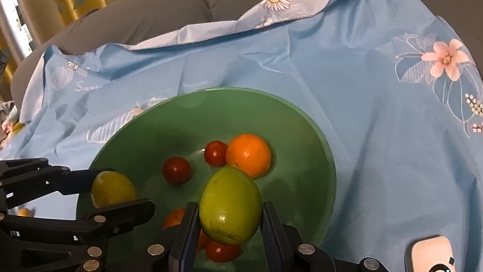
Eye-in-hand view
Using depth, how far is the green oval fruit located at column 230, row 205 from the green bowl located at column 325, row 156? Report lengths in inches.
around 3 in
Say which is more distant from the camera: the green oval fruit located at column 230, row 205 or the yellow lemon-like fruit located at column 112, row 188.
the yellow lemon-like fruit
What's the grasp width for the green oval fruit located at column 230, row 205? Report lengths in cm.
around 3 cm
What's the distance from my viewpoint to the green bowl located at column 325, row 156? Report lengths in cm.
around 14 cm
